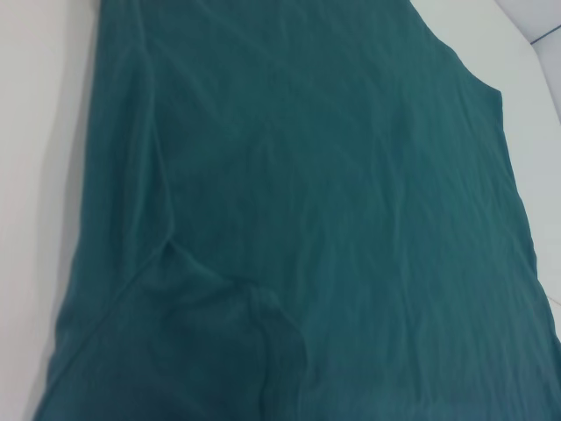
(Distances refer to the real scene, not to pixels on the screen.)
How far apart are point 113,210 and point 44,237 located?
0.031m

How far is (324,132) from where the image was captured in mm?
382

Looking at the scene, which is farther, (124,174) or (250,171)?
(250,171)

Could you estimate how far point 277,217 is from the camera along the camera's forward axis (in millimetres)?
309

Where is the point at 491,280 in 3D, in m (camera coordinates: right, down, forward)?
(0.191, 0.059, 0.476)

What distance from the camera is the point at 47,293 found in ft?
0.667

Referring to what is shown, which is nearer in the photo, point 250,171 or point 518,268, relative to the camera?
point 250,171

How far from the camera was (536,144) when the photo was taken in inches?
30.27

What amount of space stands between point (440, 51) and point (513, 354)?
346mm

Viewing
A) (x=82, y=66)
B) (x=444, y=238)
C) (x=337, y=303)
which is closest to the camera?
(x=82, y=66)

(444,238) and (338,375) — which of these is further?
(444,238)

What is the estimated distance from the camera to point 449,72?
23.98 inches

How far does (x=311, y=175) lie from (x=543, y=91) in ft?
2.435

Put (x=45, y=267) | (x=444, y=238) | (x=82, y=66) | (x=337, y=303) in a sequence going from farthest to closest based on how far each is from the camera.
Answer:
(x=444, y=238) → (x=337, y=303) → (x=82, y=66) → (x=45, y=267)

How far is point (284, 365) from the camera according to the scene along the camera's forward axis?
10.42 inches

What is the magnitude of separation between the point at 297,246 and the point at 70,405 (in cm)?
15.6

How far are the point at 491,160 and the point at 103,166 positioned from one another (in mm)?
474

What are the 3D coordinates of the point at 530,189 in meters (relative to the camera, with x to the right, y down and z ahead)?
(0.317, -0.031, 0.669)

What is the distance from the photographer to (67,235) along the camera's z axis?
21.8 cm

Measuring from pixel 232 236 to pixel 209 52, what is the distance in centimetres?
12.1

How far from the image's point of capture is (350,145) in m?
0.399

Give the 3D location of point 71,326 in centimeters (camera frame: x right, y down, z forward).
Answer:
(-7.6, 4.2, 20.3)

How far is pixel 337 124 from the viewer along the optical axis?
399 millimetres
